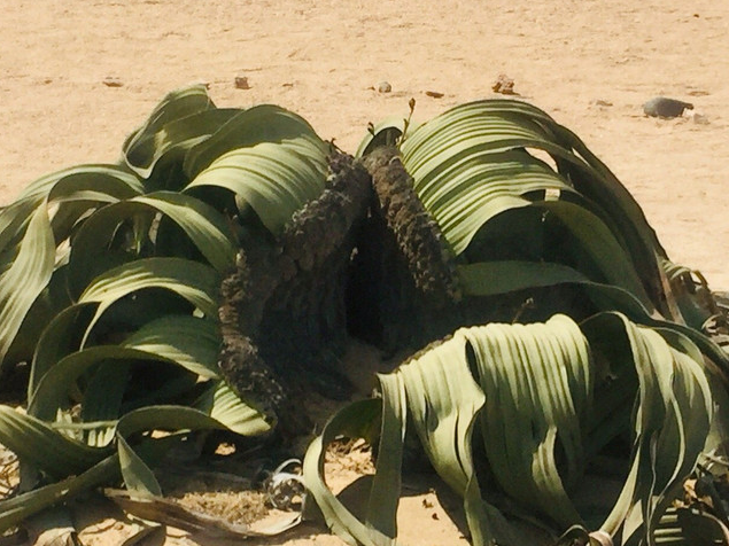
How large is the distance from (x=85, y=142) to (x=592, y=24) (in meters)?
3.07

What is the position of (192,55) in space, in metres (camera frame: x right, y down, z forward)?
(-0.76, -0.96, 6.55)

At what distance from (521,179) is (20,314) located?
964mm

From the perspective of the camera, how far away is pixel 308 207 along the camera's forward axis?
8.84ft

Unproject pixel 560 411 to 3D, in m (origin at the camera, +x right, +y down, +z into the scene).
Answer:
(0.33, 0.23, 2.45)

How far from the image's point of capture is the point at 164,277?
267cm

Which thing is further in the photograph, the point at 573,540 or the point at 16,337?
the point at 16,337

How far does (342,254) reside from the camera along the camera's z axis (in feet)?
9.33

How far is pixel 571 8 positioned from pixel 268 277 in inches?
208

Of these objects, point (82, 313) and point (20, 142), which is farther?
point (20, 142)

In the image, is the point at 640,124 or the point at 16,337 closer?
the point at 16,337

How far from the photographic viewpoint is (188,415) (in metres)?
2.53

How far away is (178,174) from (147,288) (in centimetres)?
32

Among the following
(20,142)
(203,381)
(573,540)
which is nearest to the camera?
(573,540)

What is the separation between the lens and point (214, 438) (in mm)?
2674

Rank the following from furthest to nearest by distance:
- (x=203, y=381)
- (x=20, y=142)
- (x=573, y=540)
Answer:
1. (x=20, y=142)
2. (x=203, y=381)
3. (x=573, y=540)

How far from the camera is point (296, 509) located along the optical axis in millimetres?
2495

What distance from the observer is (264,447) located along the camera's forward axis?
2.61 metres

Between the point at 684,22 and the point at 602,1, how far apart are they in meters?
0.47

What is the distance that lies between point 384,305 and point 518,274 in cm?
33

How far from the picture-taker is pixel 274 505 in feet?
8.19

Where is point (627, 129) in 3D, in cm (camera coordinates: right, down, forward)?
(102, -56, 578)

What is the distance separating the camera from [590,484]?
2.60 m
